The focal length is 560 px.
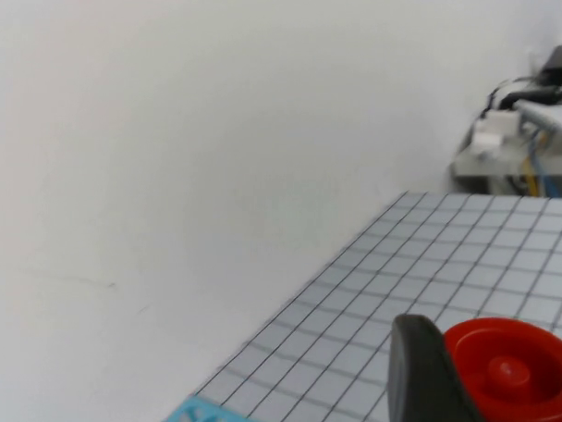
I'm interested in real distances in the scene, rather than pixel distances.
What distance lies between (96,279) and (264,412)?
0.730ft

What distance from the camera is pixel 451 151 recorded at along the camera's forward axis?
1.098 metres

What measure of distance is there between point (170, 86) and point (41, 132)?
15.3 centimetres

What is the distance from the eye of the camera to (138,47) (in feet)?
1.908

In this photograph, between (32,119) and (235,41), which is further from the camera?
(235,41)

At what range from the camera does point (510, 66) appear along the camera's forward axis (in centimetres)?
127.3

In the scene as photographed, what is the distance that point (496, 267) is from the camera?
2.353ft

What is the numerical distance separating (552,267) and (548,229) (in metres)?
0.100

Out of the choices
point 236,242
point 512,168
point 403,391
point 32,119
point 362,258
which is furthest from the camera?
point 512,168

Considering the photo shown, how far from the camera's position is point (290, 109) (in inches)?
29.69

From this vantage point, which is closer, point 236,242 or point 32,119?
point 32,119

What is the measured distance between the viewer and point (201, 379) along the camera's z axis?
26.16 inches

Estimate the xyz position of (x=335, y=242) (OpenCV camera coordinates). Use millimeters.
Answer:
(83, 47, 843)

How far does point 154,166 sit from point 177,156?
0.103 ft

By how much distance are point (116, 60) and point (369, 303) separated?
1.373 feet

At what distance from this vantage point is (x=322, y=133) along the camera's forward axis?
31.72 inches

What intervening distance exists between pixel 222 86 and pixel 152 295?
254 mm

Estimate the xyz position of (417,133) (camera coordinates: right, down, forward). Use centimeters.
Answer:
(24.2, -13.7, 99.9)

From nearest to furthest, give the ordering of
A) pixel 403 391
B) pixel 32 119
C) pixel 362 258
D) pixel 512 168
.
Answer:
pixel 403 391, pixel 32 119, pixel 362 258, pixel 512 168

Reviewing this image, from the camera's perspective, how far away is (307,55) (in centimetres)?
77.4

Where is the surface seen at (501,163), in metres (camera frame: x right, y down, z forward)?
(0.412, -0.089, 1.053)

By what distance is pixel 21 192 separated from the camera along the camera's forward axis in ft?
1.649

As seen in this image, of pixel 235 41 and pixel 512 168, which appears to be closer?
pixel 235 41
